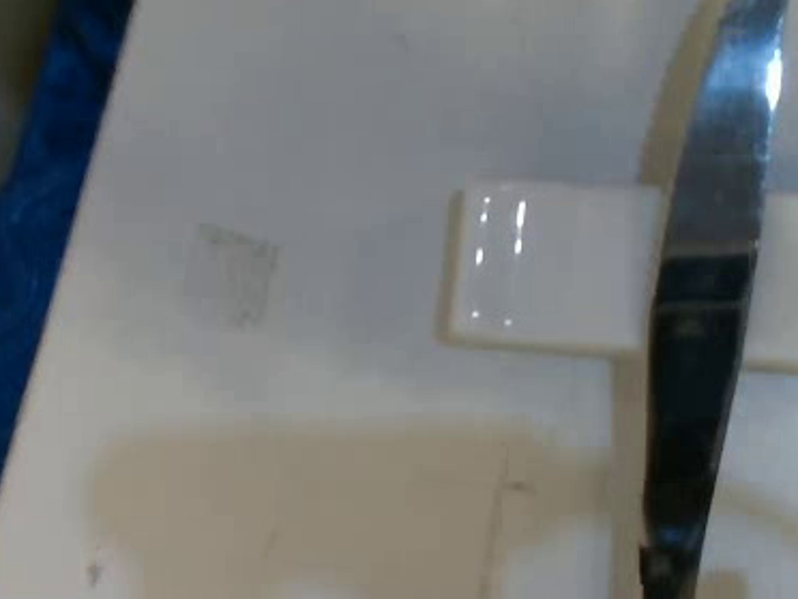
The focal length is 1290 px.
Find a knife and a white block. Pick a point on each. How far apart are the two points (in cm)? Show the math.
Knife: pixel (706, 271), depth ≈ 23.8 cm
White block: pixel (554, 260), depth ≈ 24.7 cm
Difference in the image plane ≈ 2.6 cm
Depth difference = 24.7 - 23.8 = 0.9 cm
Distance = √(difference in the image plane² + depth difference²) = √(2.6² + 0.9²) = 2.8 cm
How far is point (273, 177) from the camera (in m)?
0.274
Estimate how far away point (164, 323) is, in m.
0.278
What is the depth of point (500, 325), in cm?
24.9
